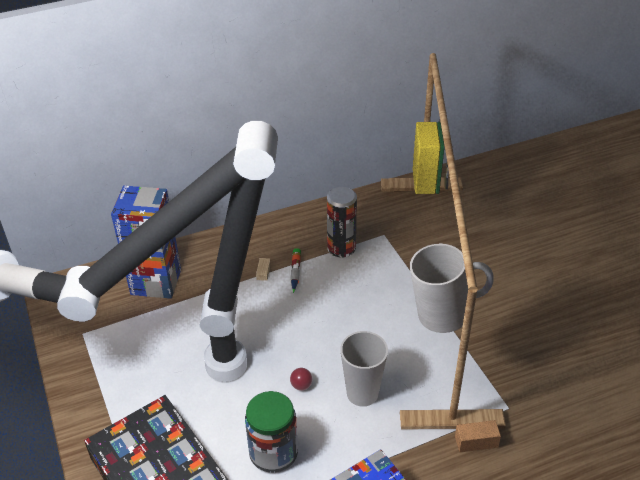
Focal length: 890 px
[request] Checking: how far is the cup at [363, 355] from my camera right now?
[reply] 1.40 m
[request] Checking: how far is the can at [341, 222] from my camera right now?
[reply] 1.57 m
[request] Checking: how far is the sponge at [428, 157] from my camera right now?
[reply] 1.44 m
[request] Checking: how far is the block at [263, 269] from my camera right now?
[reply] 1.60 m
[request] Checking: how far is the spot at pixel [30, 150] from my camera right now?
[reply] 1.62 m
